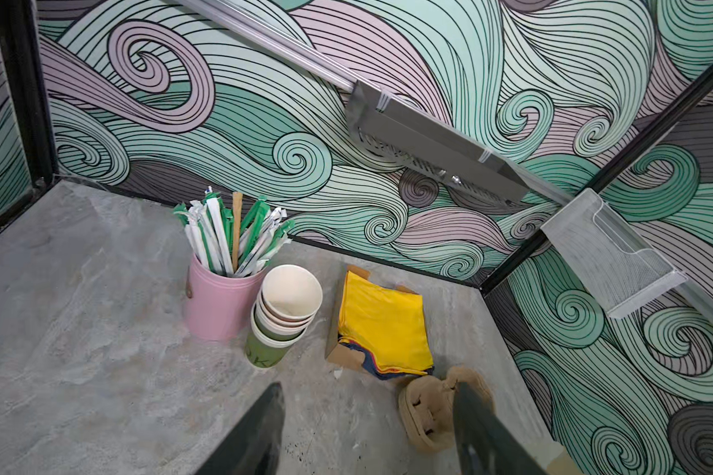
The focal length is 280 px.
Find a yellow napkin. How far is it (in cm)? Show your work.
Location: (381, 321)
Endpoints: (340, 312), (427, 341)
Apparent span = sqrt((427 - 340)^2 + (341 - 312)^2) = 92 px
Physical span ≈ 20.8 cm
Distance from the camera = focal length * physical span / apparent span = 280 * 20.8 / 92 = 63.3 cm
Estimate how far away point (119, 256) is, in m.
0.495
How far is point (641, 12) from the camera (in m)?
0.542
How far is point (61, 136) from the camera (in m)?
0.530
